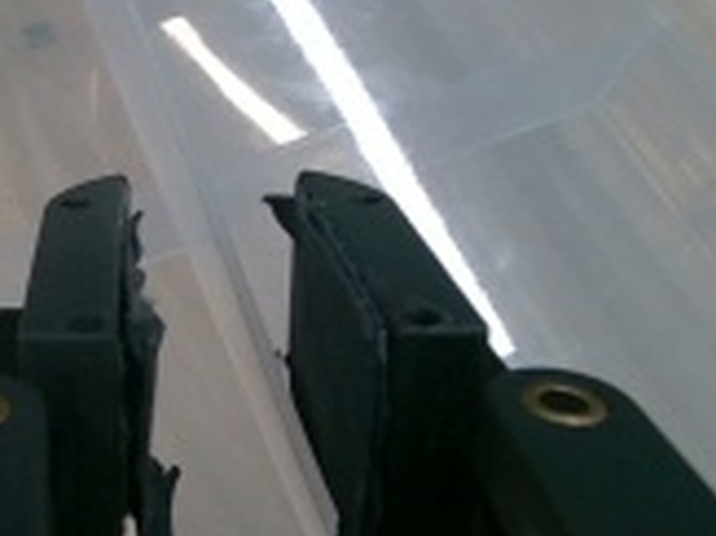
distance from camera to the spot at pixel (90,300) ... 3 inches
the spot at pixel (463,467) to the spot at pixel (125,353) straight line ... 1 inch
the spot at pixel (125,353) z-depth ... 3 inches
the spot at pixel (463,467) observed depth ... 3 inches
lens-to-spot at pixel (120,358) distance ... 3 inches
